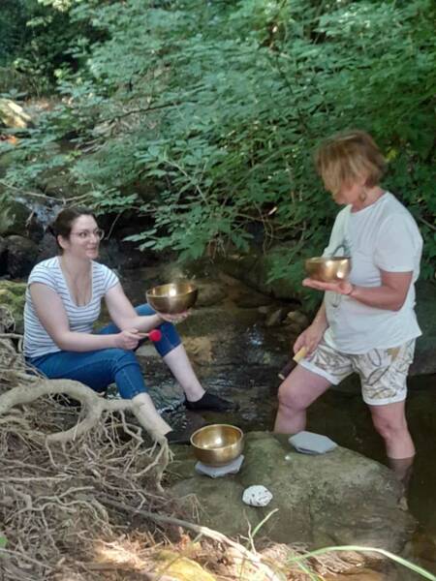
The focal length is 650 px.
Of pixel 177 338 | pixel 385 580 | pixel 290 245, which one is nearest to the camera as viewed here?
pixel 385 580

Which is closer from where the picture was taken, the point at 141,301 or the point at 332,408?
the point at 332,408

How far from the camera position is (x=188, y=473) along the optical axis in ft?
8.73

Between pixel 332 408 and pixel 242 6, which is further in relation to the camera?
pixel 242 6

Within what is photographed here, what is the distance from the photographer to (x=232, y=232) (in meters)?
4.61

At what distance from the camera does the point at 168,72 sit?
5121mm

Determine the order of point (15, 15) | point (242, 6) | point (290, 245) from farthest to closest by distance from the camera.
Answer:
point (15, 15)
point (290, 245)
point (242, 6)

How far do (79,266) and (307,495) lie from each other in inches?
59.3

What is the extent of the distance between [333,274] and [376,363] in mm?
418

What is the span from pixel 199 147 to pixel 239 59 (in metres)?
0.67

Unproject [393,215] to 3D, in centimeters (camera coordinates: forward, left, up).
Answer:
(236, -64, 27)

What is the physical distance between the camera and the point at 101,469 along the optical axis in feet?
7.75

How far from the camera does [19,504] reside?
2.01 m

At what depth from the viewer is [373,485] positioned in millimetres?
2559

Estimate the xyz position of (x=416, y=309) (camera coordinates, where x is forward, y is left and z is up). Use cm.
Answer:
(420, -128, -12)

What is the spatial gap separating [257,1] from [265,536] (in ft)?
11.0

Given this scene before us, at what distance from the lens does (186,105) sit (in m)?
4.51

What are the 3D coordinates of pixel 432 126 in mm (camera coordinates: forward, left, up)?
(3670, -1212, 927)

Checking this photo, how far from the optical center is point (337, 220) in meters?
2.64

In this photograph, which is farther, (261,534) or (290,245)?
(290,245)

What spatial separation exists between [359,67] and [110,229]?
402cm

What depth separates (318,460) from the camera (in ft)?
8.73

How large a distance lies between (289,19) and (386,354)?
108 inches
